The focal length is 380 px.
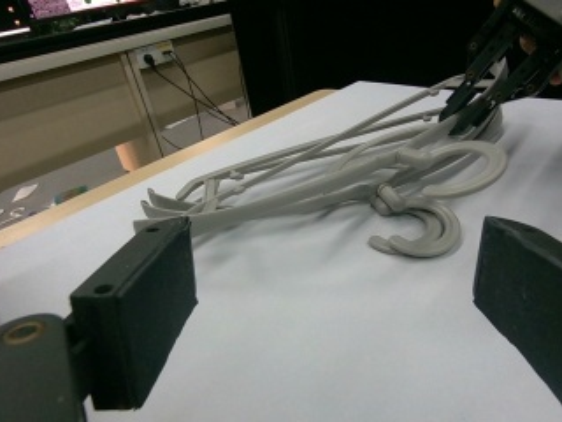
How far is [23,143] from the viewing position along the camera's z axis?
1451mm

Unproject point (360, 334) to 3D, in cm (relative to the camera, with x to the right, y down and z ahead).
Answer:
(5.0, 7.7, 23.5)

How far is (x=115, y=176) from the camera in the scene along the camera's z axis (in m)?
2.127

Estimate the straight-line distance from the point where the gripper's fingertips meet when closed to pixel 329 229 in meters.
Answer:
0.222

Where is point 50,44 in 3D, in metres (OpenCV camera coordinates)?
(-0.808, -0.583, 1.376)

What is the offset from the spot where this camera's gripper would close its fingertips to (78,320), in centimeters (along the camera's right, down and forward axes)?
(-5.1, 1.2, -4.5)

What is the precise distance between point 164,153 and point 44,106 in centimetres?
49.0

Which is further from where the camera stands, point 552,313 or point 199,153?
point 199,153

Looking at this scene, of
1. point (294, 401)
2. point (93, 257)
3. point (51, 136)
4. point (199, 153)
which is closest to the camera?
point (294, 401)

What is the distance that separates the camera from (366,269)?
0.924 feet

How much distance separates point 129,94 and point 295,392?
1.652 meters

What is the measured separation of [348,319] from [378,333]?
22 millimetres

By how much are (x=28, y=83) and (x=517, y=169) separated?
5.202 ft

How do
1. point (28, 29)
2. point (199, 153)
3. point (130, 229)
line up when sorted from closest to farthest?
point (130, 229), point (199, 153), point (28, 29)

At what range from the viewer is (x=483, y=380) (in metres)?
0.195

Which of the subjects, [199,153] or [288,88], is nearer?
[199,153]

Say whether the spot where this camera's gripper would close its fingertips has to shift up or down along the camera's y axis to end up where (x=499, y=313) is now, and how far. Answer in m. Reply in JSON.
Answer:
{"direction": "down", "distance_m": 0.018}

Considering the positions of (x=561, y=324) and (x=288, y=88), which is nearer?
(x=561, y=324)

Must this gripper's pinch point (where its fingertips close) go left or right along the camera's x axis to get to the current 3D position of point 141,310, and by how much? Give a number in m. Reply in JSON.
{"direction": "left", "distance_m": 0.043}

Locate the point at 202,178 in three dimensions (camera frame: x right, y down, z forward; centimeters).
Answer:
(-7.9, -3.3, 39.2)

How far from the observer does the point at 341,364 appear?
22.0 cm

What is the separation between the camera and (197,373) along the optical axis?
0.233m

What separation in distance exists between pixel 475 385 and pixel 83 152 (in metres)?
1.692

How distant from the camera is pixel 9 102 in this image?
1.384 metres

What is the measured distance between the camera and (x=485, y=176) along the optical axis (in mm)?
339

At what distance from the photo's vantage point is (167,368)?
24.0 cm

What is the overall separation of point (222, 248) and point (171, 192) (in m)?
0.143
